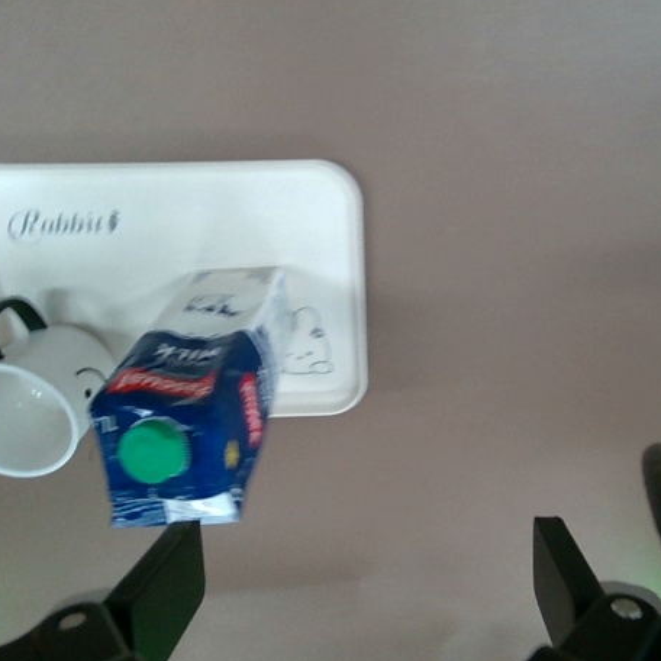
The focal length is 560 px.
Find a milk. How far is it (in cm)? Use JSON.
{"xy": [183, 408], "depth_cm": 27.8}
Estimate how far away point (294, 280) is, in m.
0.460
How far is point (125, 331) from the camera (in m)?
0.475
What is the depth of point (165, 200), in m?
0.432
